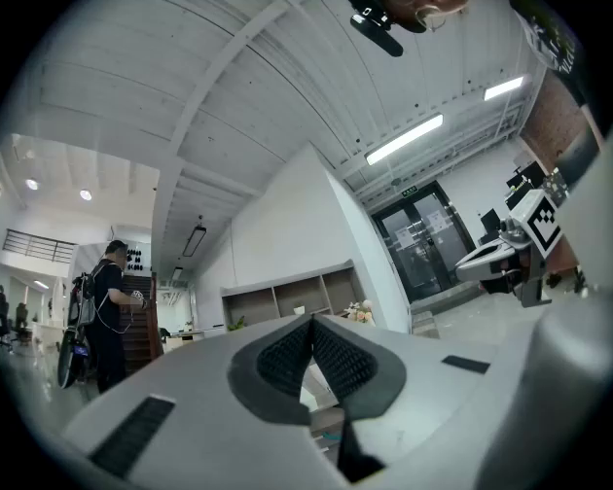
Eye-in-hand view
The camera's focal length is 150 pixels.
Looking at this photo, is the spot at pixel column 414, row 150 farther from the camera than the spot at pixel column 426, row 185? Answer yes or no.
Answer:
no
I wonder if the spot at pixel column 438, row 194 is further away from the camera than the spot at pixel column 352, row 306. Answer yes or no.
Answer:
yes
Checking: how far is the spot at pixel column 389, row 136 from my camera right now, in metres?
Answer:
1.75 m
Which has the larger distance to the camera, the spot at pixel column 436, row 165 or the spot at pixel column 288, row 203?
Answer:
the spot at pixel column 436, row 165
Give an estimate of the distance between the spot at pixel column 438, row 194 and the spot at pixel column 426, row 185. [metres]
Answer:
0.37 m
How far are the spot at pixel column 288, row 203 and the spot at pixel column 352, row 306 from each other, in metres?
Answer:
1.30 m
